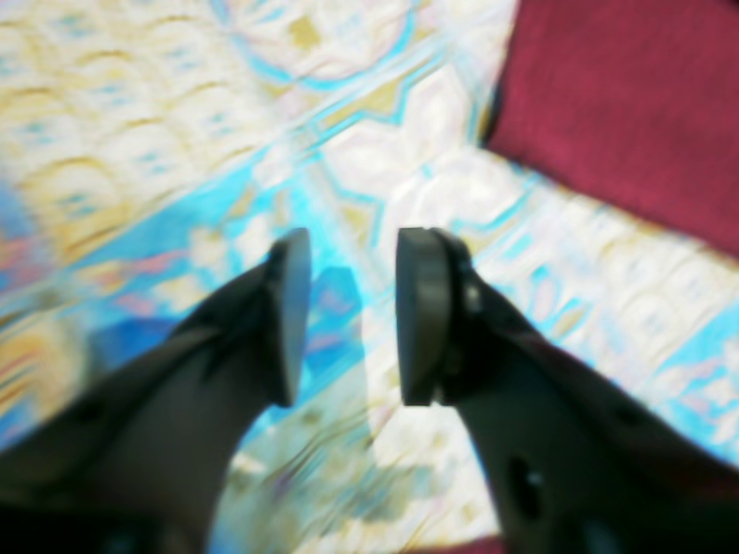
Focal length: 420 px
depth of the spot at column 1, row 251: 14.2 cm
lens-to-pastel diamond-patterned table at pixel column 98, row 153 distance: 15.1 cm
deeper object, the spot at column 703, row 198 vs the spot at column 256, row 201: The spot at column 703, row 198
